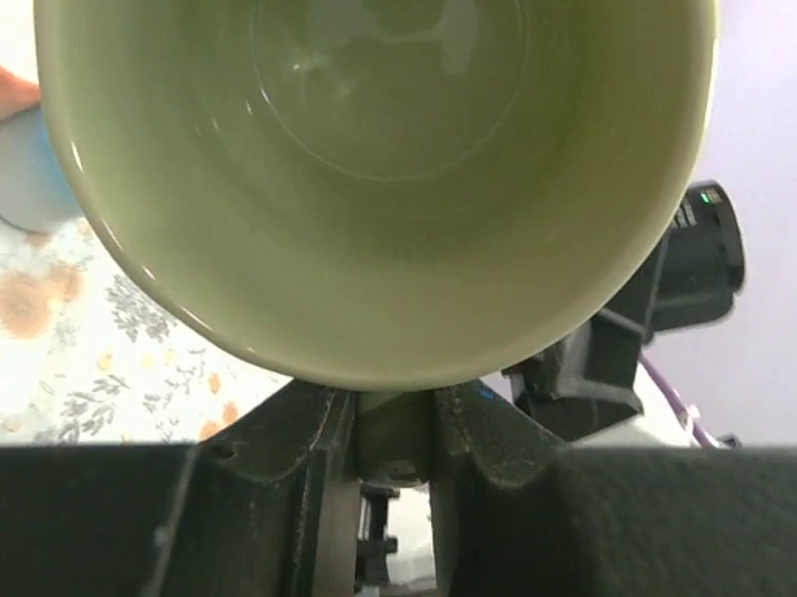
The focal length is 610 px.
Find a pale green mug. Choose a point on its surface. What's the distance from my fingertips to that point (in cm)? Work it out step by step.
Where the fingertips would meet: pixel (394, 340), depth ≈ 14.9 cm
Pale green mug: pixel (375, 129), depth ≈ 14.3 cm
Forward = object depth - fingertip depth = 14.3 - 14.9 = -0.6 cm
Right of the fingertips ≈ -0.4 cm
Down from the fingertips ≈ -5.0 cm
Straight-line distance = sqrt(forward^2 + right^2 + down^2) = sqrt((-0.6)^2 + (-0.4)^2 + (-5.0)^2) = 5.1 cm
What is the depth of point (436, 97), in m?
0.14
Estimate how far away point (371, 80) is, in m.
0.14
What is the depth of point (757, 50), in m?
0.63
